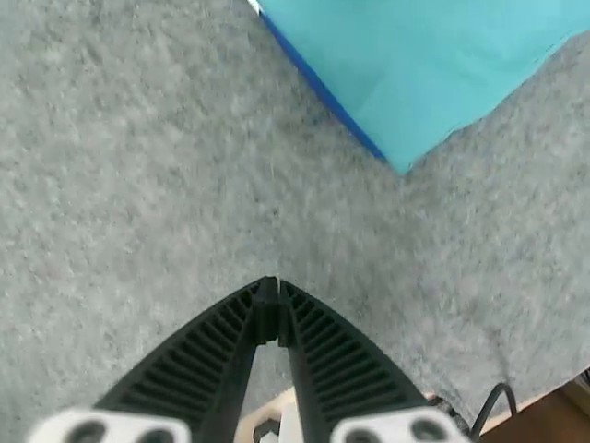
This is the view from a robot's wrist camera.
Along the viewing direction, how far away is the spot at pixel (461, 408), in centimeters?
25.7
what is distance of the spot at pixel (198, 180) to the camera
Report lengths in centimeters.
24.4
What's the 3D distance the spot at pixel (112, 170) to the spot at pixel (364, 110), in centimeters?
15.2
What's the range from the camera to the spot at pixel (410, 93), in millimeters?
188
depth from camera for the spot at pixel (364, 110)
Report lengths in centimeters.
19.6
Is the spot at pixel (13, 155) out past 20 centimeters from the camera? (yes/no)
Yes.
